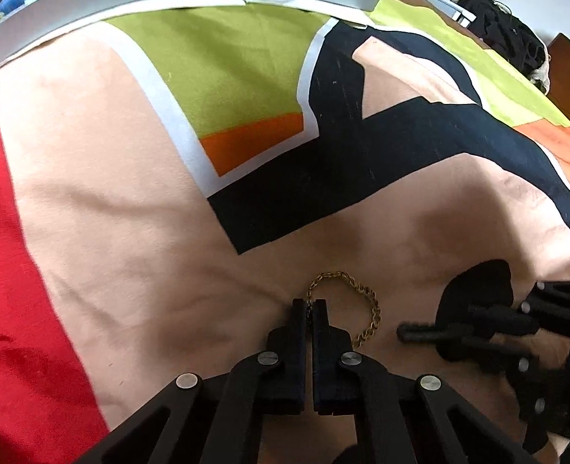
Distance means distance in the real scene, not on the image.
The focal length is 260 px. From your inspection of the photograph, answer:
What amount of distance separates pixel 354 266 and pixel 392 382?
8.1 centimetres

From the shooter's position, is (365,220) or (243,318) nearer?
(243,318)

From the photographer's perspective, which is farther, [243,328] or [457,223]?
[457,223]

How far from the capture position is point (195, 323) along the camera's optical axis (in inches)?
4.09

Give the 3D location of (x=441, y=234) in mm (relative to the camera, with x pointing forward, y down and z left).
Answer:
(152, 1, -105)

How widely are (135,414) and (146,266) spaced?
73mm

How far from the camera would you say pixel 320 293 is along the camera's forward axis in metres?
0.130

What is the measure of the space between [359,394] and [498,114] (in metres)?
0.336

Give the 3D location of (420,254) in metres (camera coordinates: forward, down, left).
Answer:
(0.149, 0.014, -0.086)

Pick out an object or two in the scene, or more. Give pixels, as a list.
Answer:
- gold chain (375, 312)

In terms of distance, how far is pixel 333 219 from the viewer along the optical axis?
0.137m

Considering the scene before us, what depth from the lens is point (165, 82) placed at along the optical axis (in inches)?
4.23

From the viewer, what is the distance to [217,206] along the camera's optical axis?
0.416 ft

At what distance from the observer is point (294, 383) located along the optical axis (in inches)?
2.76

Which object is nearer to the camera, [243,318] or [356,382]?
[356,382]

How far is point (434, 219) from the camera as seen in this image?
0.500ft

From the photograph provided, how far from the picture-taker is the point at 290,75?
0.126 meters

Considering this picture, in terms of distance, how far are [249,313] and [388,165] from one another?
116 mm
